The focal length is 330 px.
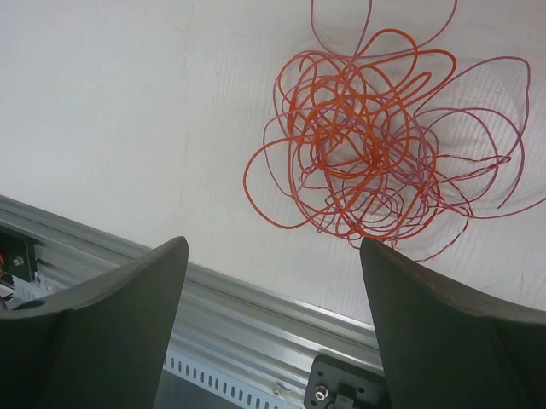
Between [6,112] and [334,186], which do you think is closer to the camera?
[334,186]

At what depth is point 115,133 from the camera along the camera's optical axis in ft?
1.166

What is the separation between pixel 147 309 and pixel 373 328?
0.850ft

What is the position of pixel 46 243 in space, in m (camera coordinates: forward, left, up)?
(0.449, 0.314, -0.053)

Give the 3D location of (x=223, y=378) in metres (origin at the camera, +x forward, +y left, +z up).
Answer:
(0.388, 0.062, -0.204)

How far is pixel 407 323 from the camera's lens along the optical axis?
0.099 metres

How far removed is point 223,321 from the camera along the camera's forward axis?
1.210 ft

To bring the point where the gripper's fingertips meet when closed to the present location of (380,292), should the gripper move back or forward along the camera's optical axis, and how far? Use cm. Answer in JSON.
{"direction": "back", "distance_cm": 2.6}

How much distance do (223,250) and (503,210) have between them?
0.250 meters

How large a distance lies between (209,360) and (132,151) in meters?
0.255

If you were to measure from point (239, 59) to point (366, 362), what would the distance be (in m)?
0.301

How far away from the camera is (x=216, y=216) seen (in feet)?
1.106

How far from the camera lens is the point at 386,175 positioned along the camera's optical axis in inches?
10.50

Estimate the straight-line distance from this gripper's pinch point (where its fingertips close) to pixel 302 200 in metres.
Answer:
0.156

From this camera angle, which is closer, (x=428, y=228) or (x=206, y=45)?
(x=428, y=228)

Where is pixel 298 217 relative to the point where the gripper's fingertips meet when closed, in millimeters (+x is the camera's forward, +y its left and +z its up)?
(158, -21, 6)

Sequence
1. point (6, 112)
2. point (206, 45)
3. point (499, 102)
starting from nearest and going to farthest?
point (499, 102) → point (206, 45) → point (6, 112)

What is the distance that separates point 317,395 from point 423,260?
0.587 feet

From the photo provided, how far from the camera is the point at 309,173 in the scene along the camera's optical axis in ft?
0.961

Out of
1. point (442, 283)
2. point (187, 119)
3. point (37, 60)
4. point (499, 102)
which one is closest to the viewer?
point (442, 283)

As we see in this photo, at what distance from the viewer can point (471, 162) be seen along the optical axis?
0.250 m

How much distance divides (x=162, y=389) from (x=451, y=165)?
43.9 centimetres

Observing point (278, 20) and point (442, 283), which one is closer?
point (442, 283)

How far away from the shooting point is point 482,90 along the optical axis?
23.7 centimetres

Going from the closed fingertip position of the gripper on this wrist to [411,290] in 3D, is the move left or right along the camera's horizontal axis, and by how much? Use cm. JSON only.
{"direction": "right", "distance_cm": 4.0}

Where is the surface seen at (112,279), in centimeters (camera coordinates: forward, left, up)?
(9.5, 4.7, -2.1)

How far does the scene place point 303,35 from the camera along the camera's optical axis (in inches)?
10.50
